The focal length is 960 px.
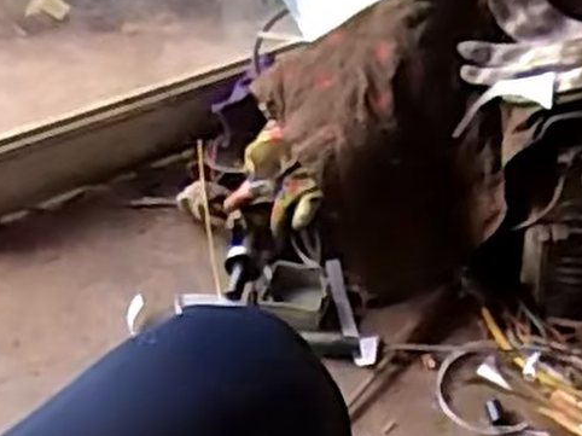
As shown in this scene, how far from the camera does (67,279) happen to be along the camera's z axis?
3.965 feet

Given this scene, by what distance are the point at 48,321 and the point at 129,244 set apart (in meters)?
0.16

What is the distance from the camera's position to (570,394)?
3.175 feet

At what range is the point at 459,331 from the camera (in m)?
1.09

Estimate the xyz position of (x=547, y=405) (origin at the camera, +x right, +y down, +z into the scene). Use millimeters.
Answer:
(266, 194, 965)

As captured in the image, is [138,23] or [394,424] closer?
[394,424]

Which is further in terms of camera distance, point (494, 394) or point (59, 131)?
point (59, 131)

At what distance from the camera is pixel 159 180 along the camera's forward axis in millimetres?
1341

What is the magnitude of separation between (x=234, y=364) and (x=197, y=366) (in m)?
0.02

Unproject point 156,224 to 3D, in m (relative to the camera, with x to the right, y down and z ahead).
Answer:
(-0.167, 0.010, 1.277)

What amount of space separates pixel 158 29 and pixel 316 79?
25.61 inches

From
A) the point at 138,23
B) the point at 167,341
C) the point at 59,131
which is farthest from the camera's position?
the point at 138,23

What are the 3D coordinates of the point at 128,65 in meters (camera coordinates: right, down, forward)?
(-0.247, -0.234, 1.597)

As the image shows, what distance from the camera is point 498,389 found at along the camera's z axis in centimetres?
100.4

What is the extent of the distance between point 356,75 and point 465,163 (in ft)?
0.48

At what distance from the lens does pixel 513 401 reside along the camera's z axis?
987mm

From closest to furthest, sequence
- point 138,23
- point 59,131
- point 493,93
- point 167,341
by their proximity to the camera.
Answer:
1. point 167,341
2. point 493,93
3. point 59,131
4. point 138,23

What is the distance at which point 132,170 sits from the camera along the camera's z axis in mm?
1339

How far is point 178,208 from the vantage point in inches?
50.20

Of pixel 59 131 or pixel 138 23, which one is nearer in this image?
pixel 59 131

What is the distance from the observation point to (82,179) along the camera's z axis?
1346mm

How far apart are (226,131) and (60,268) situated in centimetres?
27.2
